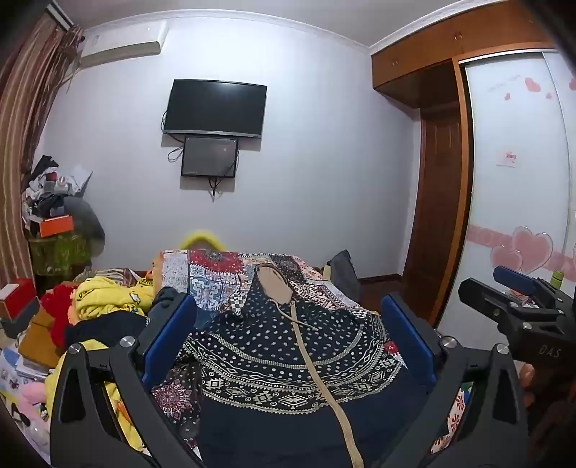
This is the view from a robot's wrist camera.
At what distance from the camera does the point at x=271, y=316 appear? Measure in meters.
0.591
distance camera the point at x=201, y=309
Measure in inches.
27.1
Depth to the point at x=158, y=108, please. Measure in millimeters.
1248
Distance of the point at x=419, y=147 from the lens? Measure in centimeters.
198.8
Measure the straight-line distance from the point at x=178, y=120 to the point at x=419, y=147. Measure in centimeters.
232.5
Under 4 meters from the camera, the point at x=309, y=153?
yes
